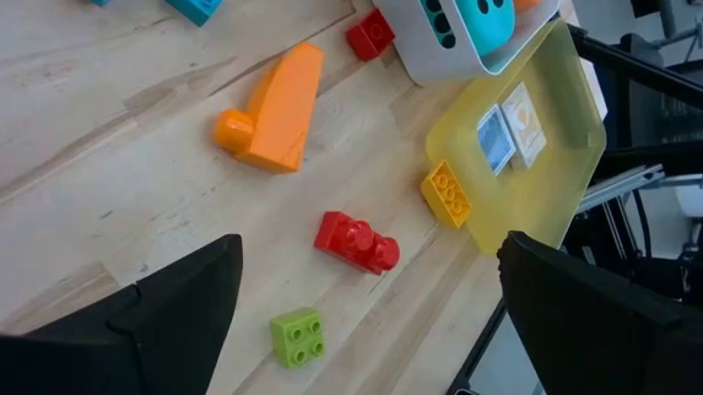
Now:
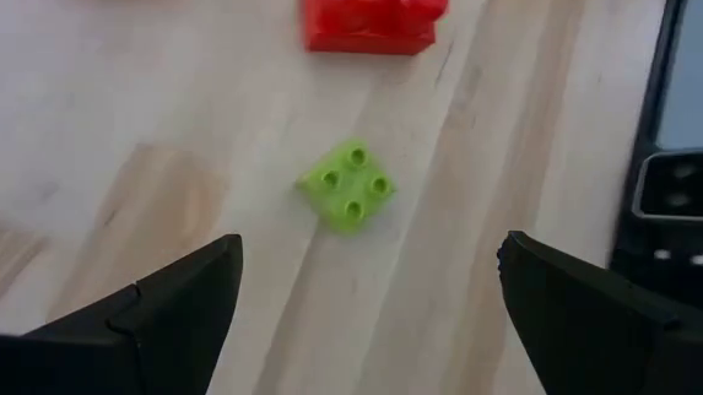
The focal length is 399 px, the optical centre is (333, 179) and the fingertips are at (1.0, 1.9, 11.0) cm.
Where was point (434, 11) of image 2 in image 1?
[388, 266]
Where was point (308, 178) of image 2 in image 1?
[284, 326]
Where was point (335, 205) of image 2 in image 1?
[291, 349]
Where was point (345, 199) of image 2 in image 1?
[298, 348]
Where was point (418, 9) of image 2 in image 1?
[381, 259]
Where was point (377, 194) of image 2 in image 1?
[315, 352]
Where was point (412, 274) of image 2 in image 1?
out of view
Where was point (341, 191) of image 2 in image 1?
[298, 342]
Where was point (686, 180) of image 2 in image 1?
out of view
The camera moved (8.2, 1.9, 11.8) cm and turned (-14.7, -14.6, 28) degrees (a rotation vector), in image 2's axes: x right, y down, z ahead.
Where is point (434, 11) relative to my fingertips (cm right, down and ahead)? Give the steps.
In image 1: (388, 266)
Lens distortion: small
Corrected for the turn = (388, 266) rotated by (14.7, 14.6, -28) degrees = (505, 105)
Disparity in y = 105 − 11 = 94 px
Pixels from centre = 105 − 179 = -74 px
Depth = (focal length × move down − pixels from centre × move ahead) ÷ disparity = (399 × 1.9 − (-74) × 11.8) ÷ 94 = (758.1 − (-873.2)) ÷ 94 = 1631.3 ÷ 94 = 17.4 cm
Right of the camera = (x − centre x) × depth ÷ focal length = (434 − 333) × 17.4 ÷ 399 = 4.4 cm
Down from the camera = (y − centre y) × depth ÷ focal length = (11 − 179) × 17.4 ÷ 399 = -7.3 cm
From the fingertips = (right, down, depth) − fingertips = (4.4, -7.3, 17.4) − (1.0, 1.9, 11.0) = (3.4, -9.2, 6.4) cm
If I closed now, would that point be between the fingertips? no
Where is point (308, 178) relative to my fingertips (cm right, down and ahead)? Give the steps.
In image 1: (284, 326)
Lens distortion: small
Corrected for the turn = (284, 326) rotated by (14.7, 14.6, -28) degrees = (431, 204)
Disparity in x = 431 − 308 = 123 px
Pixels from centre = 431 − 333 = 98 px
Depth = (focal length × move right − pixels from centre × move ahead) ÷ disparity = (399 × 8.2 − 98 × 11.8) ÷ 123 = (3271.8 − 1156.4) ÷ 123 = 2115.4 ÷ 123 = 17.2 cm
Right of the camera = (x − centre x) × depth ÷ focal length = (308 − 333) × 17.2 ÷ 399 = -1.1 cm
Down from the camera = (y − centre y) × depth ÷ focal length = (178 − 179) × 17.2 ÷ 399 = 0.0 cm
From the fingertips = (right, down, depth) − fingertips = (-1.1, 0.0, 17.2) − (1.0, 1.9, 11.0) = (-2.1, -1.9, 6.2) cm
If I closed now, would that point be between the fingertips? no
